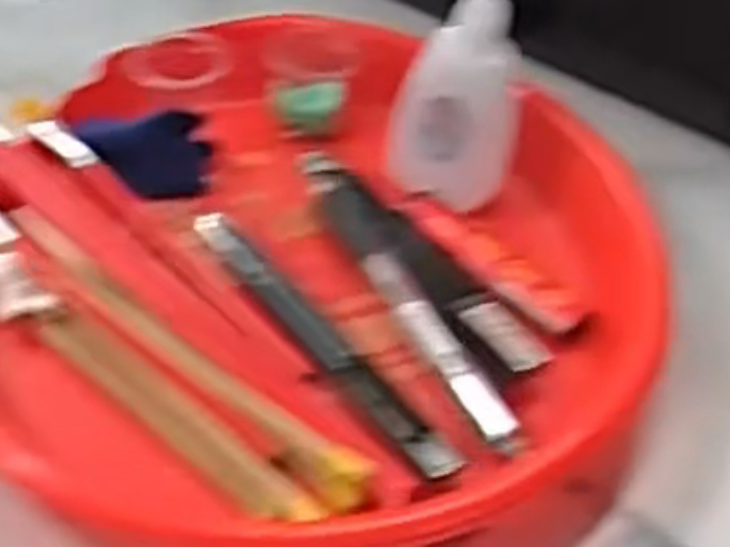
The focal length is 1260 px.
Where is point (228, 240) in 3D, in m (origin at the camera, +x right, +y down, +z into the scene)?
(-0.050, -0.012, 0.455)

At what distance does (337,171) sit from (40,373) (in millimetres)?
148

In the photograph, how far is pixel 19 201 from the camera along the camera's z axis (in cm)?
45.7

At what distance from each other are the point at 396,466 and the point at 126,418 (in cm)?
8.7

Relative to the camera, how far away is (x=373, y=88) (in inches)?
19.84

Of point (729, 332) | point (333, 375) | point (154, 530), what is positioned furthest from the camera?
point (729, 332)

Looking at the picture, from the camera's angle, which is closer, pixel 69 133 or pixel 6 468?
pixel 6 468

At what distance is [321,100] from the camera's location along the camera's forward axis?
50.6 centimetres

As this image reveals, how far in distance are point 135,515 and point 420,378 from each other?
0.344 feet

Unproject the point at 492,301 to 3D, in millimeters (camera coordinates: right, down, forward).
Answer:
(44, 9, 441)

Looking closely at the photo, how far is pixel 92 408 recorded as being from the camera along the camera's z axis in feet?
1.31

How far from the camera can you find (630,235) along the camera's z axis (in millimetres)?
449

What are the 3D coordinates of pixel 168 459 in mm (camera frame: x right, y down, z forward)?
(-61, 58, 389)

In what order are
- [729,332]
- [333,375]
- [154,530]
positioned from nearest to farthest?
[154,530], [333,375], [729,332]

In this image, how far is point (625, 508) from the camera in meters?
0.40

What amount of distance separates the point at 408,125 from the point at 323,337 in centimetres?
10.0

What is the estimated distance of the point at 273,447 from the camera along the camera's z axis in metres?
0.39

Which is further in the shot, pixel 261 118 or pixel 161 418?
pixel 261 118

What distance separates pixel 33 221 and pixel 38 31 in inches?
5.83

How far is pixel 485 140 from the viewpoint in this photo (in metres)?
0.47

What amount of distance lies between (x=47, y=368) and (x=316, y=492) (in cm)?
10.0

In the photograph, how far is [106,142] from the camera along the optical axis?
0.47 meters

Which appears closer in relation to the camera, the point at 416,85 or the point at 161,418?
the point at 161,418
